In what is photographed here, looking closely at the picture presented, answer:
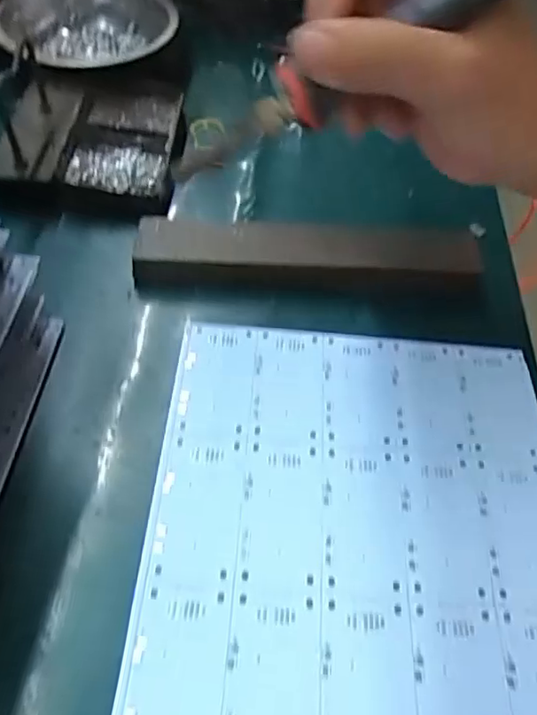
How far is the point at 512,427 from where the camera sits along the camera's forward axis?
10.50 inches

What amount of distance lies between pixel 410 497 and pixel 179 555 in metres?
0.09

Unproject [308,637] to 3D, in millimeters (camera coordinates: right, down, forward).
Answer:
(14, 98, 215)

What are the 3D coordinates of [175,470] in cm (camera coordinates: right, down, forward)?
(-3.8, 4.6, 24.8)

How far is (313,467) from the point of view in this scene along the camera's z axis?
252mm

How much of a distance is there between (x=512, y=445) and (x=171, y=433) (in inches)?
5.80

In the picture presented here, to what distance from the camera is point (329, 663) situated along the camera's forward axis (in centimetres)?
21.1

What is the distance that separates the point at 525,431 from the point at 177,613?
164mm

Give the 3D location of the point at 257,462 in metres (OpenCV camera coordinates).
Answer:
(-0.004, 0.044, 0.252)

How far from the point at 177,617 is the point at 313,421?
95 mm

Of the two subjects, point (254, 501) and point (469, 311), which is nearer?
point (254, 501)

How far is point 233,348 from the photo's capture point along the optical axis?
28.5 cm

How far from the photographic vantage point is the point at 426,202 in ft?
1.27

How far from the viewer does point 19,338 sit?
297mm

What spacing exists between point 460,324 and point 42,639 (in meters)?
0.25

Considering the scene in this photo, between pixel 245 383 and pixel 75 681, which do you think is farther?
pixel 245 383

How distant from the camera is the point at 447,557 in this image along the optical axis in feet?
0.76

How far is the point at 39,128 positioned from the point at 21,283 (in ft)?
0.44

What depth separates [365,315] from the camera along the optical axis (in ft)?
1.08

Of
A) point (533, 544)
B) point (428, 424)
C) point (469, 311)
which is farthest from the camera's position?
point (469, 311)

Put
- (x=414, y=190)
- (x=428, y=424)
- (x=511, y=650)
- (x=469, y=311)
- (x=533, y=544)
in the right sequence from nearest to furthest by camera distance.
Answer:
(x=511, y=650) → (x=533, y=544) → (x=428, y=424) → (x=469, y=311) → (x=414, y=190)

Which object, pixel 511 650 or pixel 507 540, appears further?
pixel 507 540

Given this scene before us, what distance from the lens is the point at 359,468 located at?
0.25 meters
